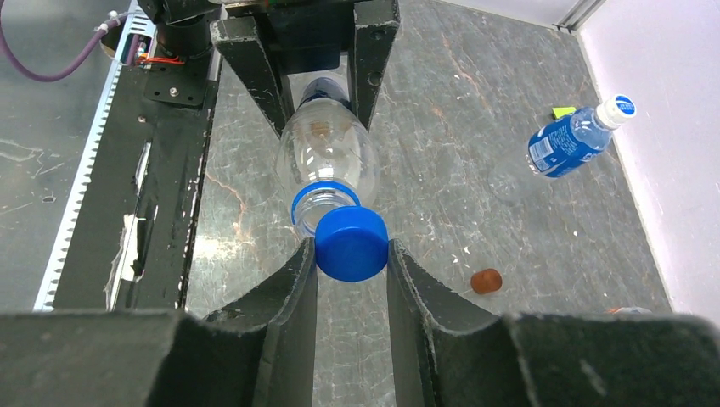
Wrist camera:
<question>So how far away from us is the spot at (540, 160) in this picture in cm?</question>
<answer>45.8</answer>
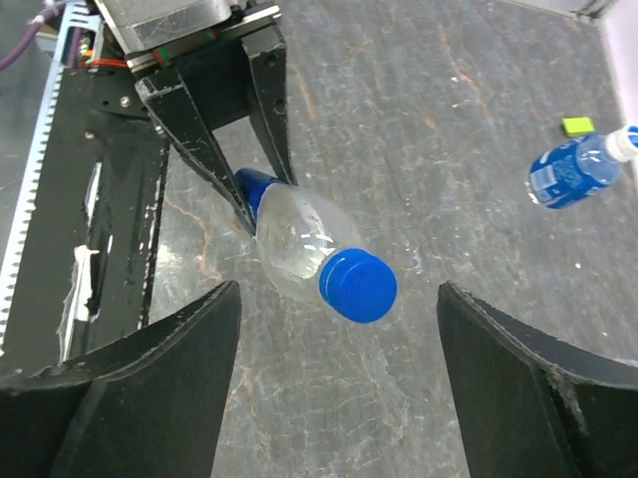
<question>So how far away from us is the spot at (181, 78) in this picture in cm?</question>
<answer>21.7</answer>
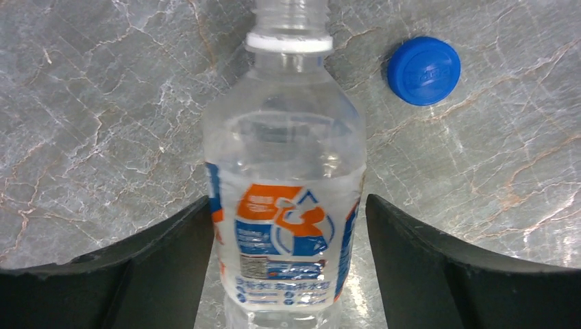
<question>So how far away from us is the spot at (353, 90) in this picture in cm?</question>
<answer>14.9</answer>
